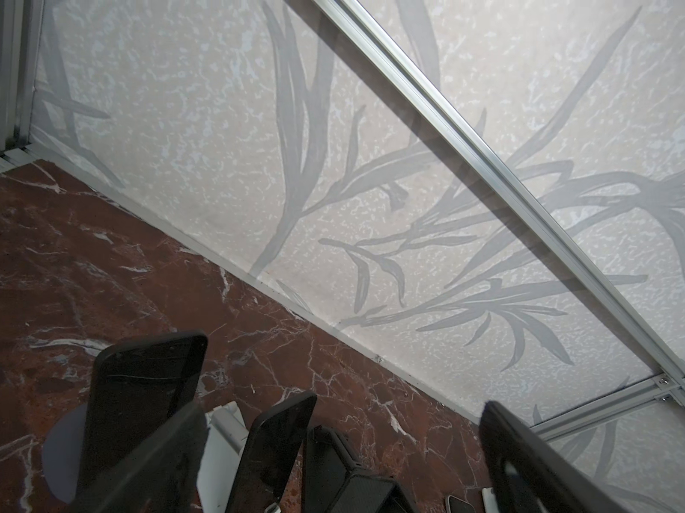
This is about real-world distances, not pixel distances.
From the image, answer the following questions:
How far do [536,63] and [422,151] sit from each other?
161 millimetres

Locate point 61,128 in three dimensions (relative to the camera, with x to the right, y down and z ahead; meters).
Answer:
(-0.414, -0.177, 0.425)

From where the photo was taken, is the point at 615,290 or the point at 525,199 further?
the point at 615,290

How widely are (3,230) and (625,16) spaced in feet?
2.431

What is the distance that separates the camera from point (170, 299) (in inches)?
15.81

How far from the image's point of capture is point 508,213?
459 mm

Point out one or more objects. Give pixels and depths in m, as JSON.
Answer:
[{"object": "round stand", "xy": [67, 448], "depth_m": 0.256}]

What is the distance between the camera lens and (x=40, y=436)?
0.251 metres

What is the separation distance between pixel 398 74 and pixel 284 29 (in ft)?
0.489

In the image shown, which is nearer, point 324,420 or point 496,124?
point 496,124

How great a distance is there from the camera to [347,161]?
0.431m

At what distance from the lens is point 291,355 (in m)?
0.474

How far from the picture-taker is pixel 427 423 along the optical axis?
1.917 ft

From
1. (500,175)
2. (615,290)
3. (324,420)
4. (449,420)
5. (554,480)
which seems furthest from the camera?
(449,420)

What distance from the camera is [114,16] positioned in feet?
1.148

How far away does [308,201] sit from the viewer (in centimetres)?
46.9

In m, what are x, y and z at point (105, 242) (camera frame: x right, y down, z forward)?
(-0.322, -0.018, 0.393)

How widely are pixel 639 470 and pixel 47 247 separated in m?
1.081
